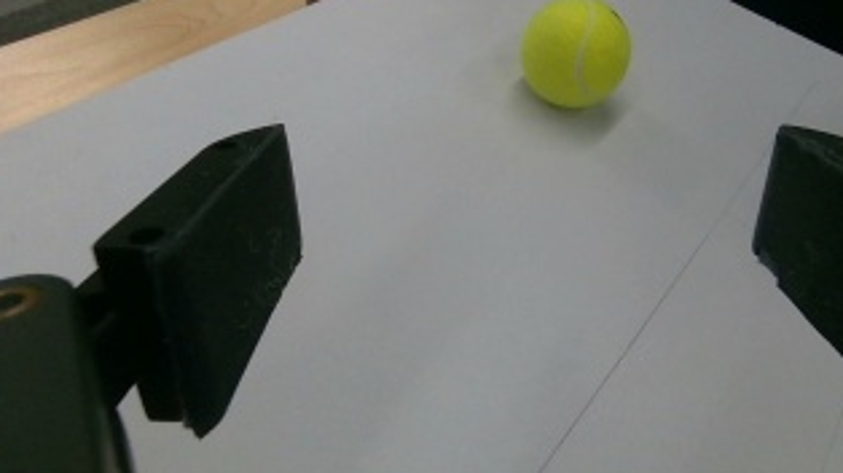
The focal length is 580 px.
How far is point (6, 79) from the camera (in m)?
0.34
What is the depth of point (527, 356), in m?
0.26
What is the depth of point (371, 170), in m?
0.31
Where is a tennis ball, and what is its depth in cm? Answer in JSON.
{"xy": [575, 38], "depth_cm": 32.8}
